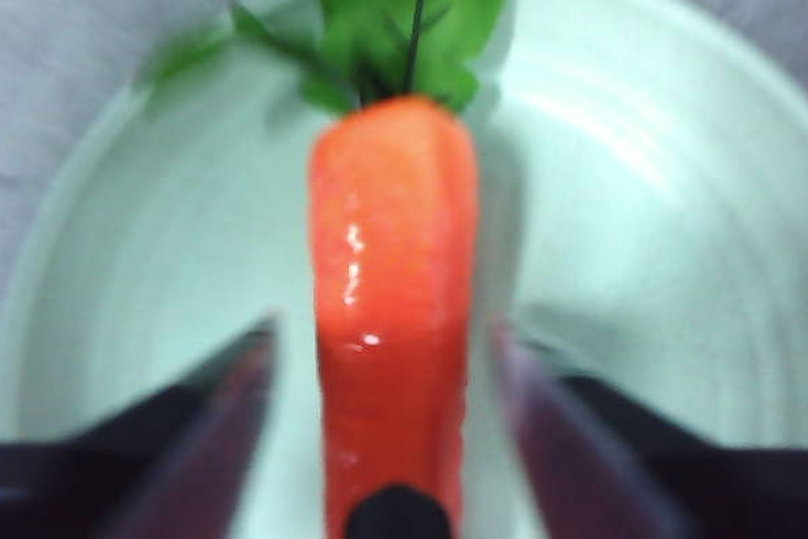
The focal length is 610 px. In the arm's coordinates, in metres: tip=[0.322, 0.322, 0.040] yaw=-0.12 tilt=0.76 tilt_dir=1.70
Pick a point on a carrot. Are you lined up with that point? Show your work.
Carrot: pixel (391, 294)
Spot straight below the gripper: (387, 327)
Offset right in the image ≈ 0.005 m
Offset up in the image ≈ 0.004 m
Image right, in the arm's axes = (cos(yaw), sin(yaw)) = (cos(-0.12), sin(-0.12)) = (0.993, -0.120)
Image up, in the arm's axes = (-sin(yaw), cos(yaw)) = (0.120, 0.993)
Move = offset right · image right + offset up · image up = 0.005 · (0.993, -0.120) + 0.004 · (0.120, 0.993) = (0.005, 0.003) m
Goal = tip + move = (0.322, 0.322) + (0.005, 0.003) = (0.327, 0.325) m
Distance to move = √(0.005² + 0.003²) = 0.006 m
Lined up (within 0.02 m)? 0.006 < 0.02, so yes
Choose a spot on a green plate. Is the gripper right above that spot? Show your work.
Green plate: pixel (651, 226)
Spot straight below the gripper: (387, 327)
Offset right in the image ≈ 0.060 m
Offset up in the image ≈ 0.026 m
Image right, in the arm's axes = (cos(yaw), sin(yaw)) = (cos(-0.12), sin(-0.12)) = (0.993, -0.120)
Image up, in the arm's axes = (-sin(yaw), cos(yaw)) = (0.120, 0.993)
Move = offset right · image right + offset up · image up = 0.060 · (0.993, -0.120) + 0.026 · (0.120, 0.993) = (0.063, 0.019) m
Goal = tip + move = (0.322, 0.322) + (0.063, 0.019) = (0.385, 0.341) m
Distance to move = √(0.063² + 0.019²) = 0.066 m
Lined up (within 0.02 m)? 0.066 ≥ 0.02, so no
